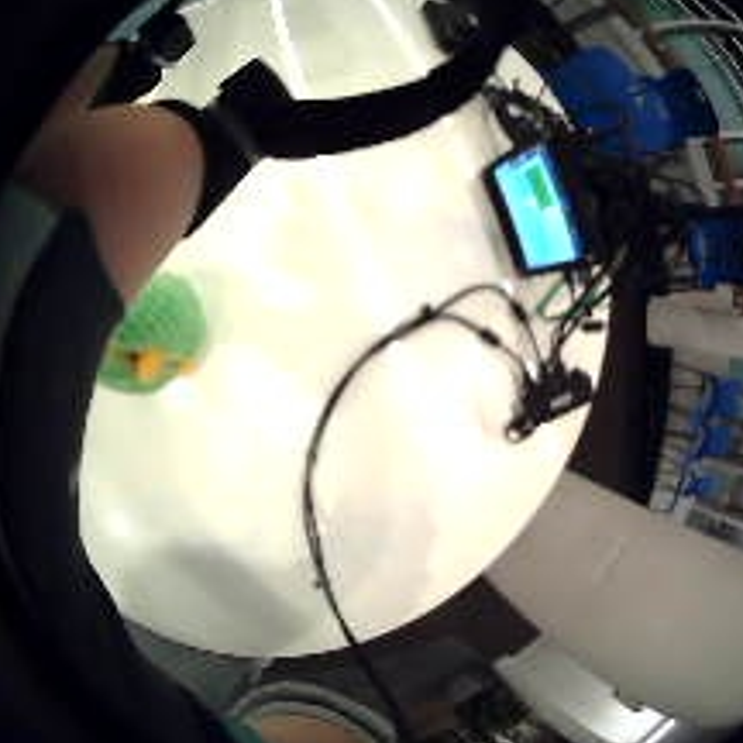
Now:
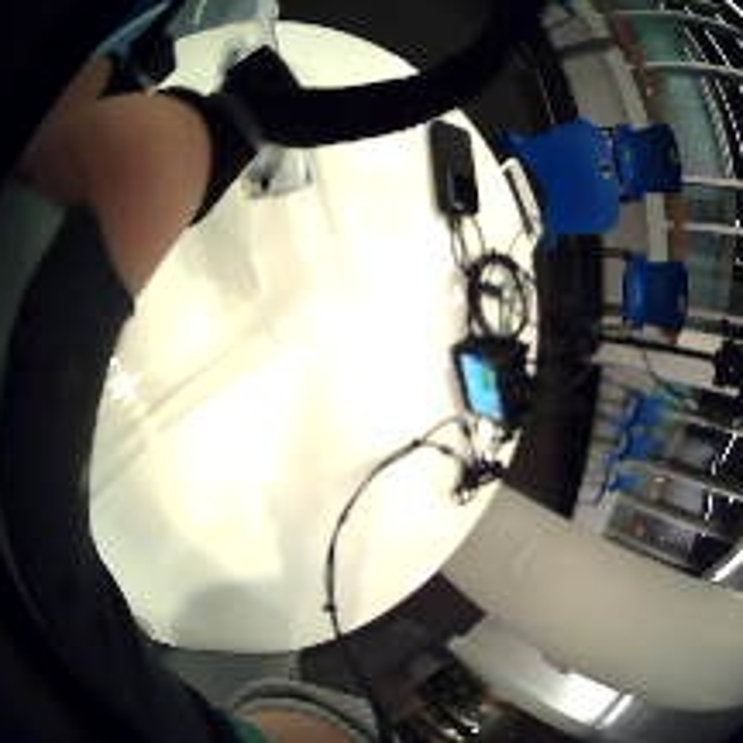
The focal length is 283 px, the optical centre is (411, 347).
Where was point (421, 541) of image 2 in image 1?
[445, 498]
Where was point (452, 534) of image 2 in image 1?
[500, 495]
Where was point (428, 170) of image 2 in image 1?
[422, 26]
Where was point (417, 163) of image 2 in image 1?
[411, 21]
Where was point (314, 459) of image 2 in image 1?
[253, 275]
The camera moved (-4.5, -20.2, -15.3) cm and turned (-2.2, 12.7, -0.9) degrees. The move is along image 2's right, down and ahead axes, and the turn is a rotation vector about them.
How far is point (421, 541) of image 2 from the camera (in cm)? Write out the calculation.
Same point in image 1: (445, 498)
Lens distortion: too large to triangulate
Depth ≈ 43.3 cm
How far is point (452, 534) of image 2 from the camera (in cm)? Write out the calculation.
Same point in image 1: (500, 495)
Lens distortion: too large to triangulate
Depth ≈ 47.2 cm
